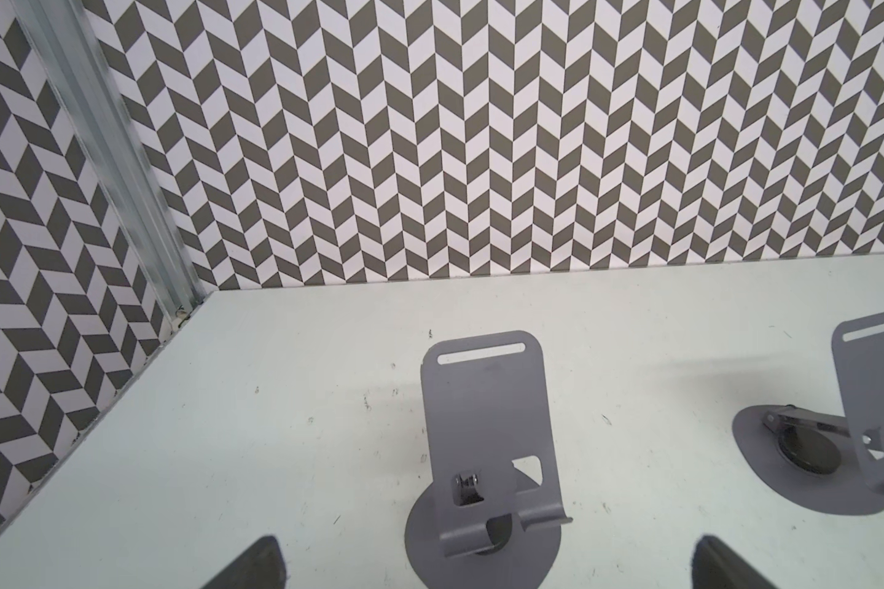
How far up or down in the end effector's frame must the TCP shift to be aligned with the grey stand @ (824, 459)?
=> Down by 105 mm.
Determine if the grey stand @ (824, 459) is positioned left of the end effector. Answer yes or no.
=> No.
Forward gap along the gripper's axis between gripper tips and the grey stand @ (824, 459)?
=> 130 mm.
